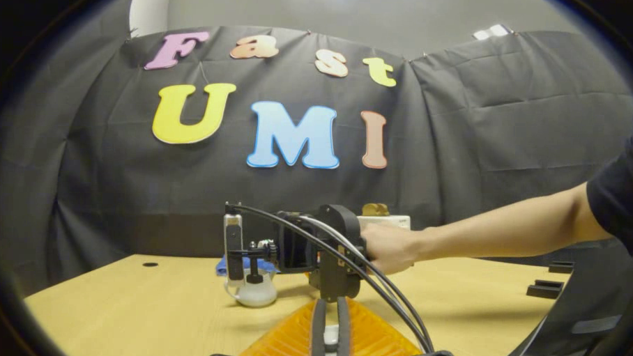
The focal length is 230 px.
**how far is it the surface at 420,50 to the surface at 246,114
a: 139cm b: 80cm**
a

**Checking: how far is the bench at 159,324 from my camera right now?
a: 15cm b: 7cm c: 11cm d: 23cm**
d

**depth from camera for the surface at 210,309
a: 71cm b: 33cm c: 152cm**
b

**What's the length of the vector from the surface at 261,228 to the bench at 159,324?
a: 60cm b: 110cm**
a

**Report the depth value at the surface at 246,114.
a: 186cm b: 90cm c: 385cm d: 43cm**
b

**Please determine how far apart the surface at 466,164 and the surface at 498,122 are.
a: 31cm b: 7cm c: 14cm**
a

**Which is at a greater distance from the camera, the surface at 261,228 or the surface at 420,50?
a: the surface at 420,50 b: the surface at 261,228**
a

